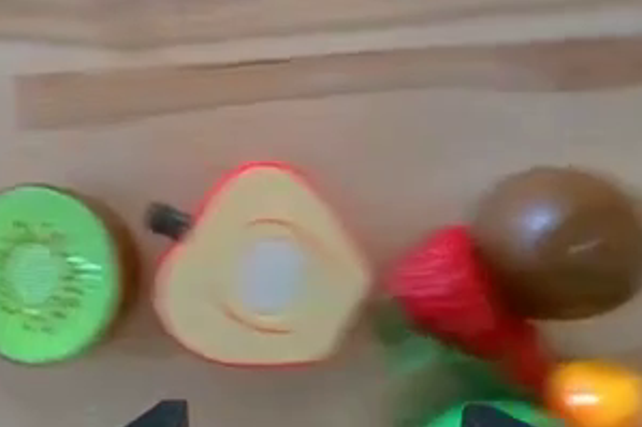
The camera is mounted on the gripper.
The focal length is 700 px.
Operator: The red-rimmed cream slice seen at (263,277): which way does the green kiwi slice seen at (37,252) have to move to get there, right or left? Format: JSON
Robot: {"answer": "right"}
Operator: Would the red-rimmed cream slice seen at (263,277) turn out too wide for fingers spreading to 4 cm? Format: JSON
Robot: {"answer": true}
